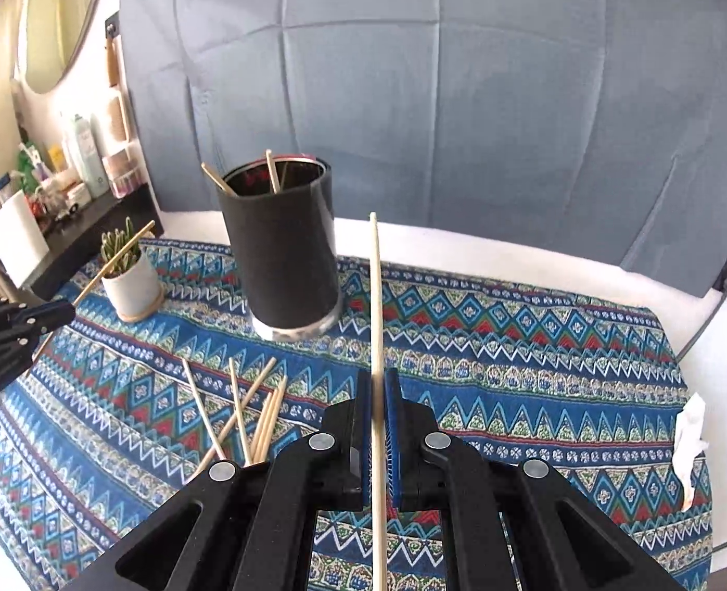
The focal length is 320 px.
Prompt: Point (114, 451) is how far from the camera?
Response: 221 millimeters

Prompt: i need the depth for point (400, 554)
Response: 178 millimeters

Prompt: How far away from the viewer does point (223, 437) sit?
Response: 248 millimeters

Prompt: Please report the distance between the lens and point (434, 127).
Response: 370 millimeters

Prompt: For point (519, 405) and point (411, 445), how much farther from the camera is the first?
Response: 187 millimeters

